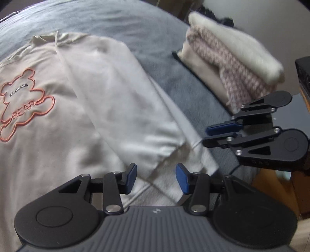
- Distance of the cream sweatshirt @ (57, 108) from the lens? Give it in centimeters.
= 17.1
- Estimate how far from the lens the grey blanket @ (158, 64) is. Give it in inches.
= 11.8
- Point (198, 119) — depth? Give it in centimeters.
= 27.2
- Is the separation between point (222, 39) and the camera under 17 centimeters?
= Nope.
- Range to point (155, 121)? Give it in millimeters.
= 215
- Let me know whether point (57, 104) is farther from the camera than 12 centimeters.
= Yep.
